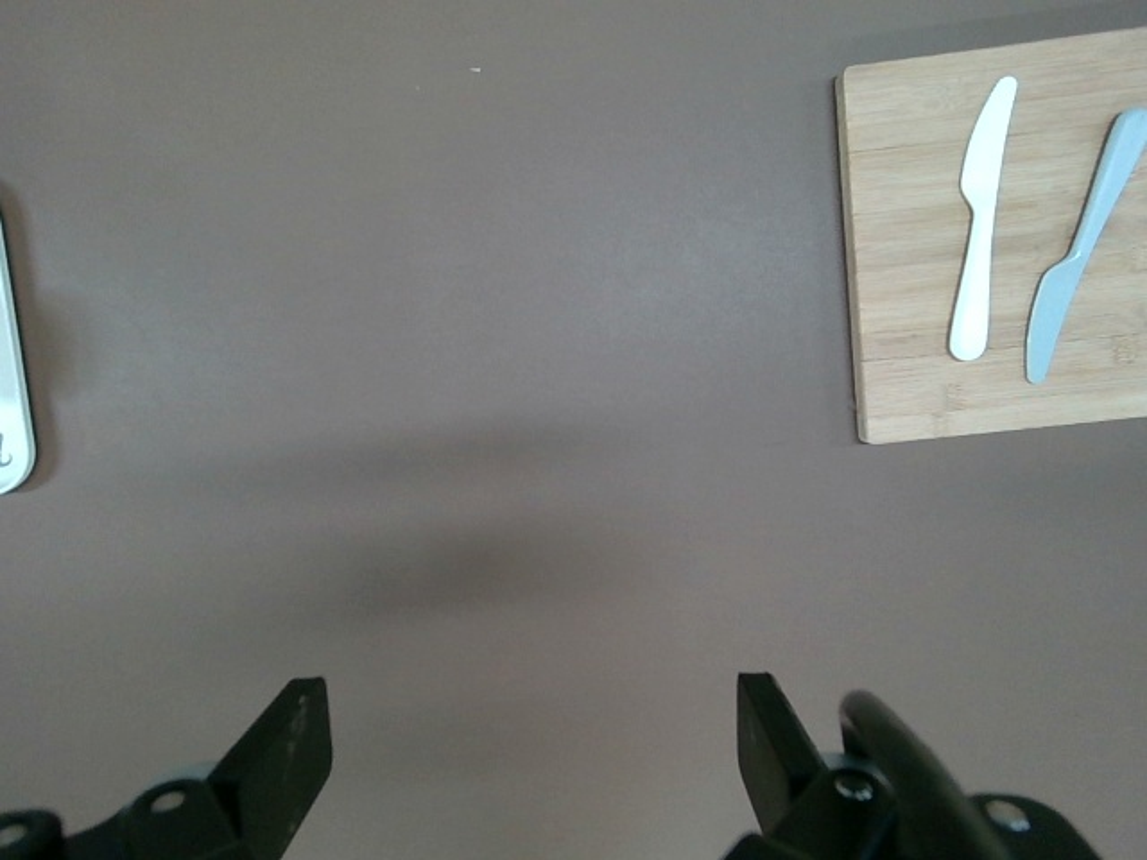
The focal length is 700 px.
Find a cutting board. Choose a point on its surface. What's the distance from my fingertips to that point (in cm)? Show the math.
Where the fingertips would meet: pixel (532, 685), depth ≈ 16.4 cm
Cutting board: pixel (905, 111), depth ≈ 42.5 cm
Forward = object depth − fingertip depth = 42.5 − 16.4 = 26.1 cm
Right of the fingertips ≈ 21.4 cm
Down from the fingertips ≈ -25.8 cm
Total distance = √(forward² + right² + down²) = √(26.1² + 21.4² + (-25.8)²) = 42.5 cm
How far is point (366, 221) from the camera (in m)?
0.46
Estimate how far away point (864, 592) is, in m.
0.48
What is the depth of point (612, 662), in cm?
48.9
